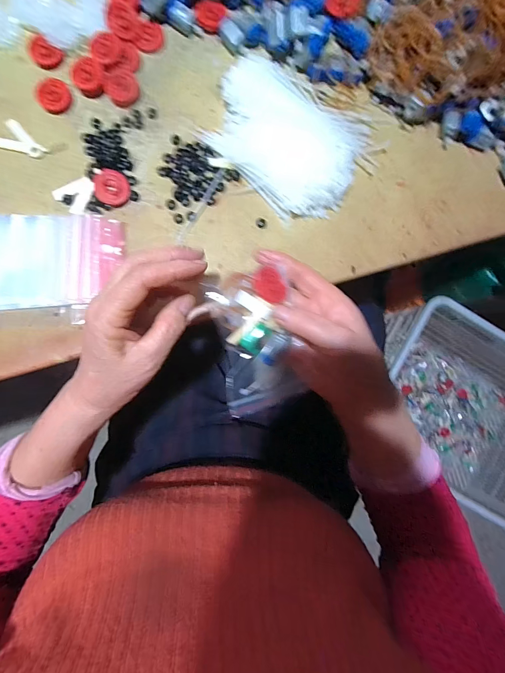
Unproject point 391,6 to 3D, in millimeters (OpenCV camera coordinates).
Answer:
(133, -316, 298)

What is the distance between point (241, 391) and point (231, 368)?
0.021 m

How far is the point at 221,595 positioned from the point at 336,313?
21.3 centimetres

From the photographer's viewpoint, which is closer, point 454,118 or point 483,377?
point 454,118

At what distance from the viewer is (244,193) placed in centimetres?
32.7

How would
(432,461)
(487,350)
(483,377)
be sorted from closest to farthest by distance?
(432,461) < (487,350) < (483,377)

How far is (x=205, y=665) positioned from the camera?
6.31 inches

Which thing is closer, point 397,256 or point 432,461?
point 432,461

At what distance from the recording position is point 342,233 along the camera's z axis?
33.0 cm

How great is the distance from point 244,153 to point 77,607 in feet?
1.268

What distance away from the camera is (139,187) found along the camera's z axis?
0.319m

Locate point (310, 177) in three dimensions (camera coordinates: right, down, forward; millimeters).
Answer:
(58, -157, 309)

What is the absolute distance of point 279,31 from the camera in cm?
30.9

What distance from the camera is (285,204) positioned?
0.323 metres

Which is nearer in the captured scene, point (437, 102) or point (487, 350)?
point (437, 102)

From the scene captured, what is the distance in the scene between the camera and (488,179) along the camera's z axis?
344 millimetres

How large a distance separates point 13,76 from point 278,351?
1.259ft

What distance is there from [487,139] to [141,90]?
1.203 feet

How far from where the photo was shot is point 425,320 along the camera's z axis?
76.0cm

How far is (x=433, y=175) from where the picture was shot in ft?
1.115

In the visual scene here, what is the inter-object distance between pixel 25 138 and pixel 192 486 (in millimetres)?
378

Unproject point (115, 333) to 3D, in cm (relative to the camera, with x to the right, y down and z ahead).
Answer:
(-9.7, -0.2, 22.1)

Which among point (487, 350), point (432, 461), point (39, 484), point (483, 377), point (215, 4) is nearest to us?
point (39, 484)
